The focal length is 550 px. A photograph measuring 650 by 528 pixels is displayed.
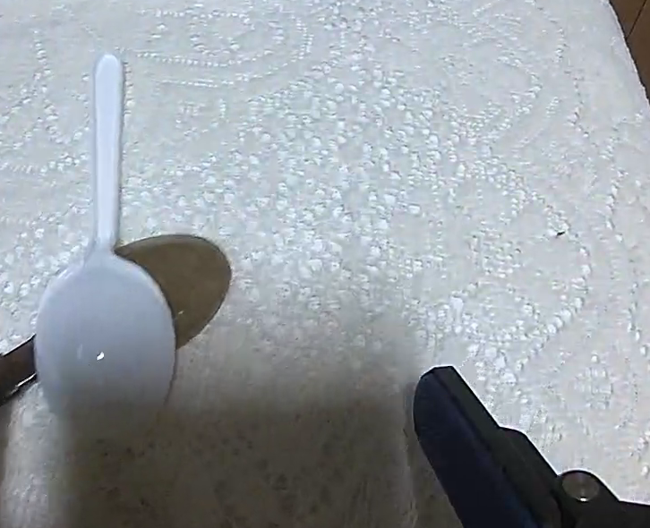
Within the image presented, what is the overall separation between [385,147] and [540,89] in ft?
0.244

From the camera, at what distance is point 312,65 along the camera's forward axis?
18.3cm

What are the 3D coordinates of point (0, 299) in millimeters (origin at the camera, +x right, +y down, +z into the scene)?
(-85, 11, 128)

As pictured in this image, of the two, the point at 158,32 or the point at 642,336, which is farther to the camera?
the point at 158,32

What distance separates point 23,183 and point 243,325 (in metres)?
0.081

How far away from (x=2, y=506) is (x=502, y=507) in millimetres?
106

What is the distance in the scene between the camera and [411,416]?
0.424 ft

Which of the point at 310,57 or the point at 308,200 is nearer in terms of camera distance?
the point at 308,200

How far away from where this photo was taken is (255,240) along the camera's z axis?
0.484ft

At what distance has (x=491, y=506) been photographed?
8.3 cm

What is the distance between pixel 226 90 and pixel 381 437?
0.386 feet

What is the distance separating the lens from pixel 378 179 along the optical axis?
162mm

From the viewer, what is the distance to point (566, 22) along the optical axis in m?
0.218

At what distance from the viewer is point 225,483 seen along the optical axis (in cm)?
11.6

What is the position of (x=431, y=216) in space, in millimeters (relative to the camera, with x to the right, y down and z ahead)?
(31, -13, 158)

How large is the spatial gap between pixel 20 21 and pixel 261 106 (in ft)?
0.370

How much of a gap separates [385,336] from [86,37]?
0.500 ft

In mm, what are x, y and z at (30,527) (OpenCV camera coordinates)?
(-63, 63, 103)

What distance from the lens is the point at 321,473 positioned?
0.120m

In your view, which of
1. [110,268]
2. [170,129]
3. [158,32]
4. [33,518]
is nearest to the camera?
[33,518]

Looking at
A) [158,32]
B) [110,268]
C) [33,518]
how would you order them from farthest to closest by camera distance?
[158,32] > [110,268] > [33,518]

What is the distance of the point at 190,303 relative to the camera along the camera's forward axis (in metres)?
0.135
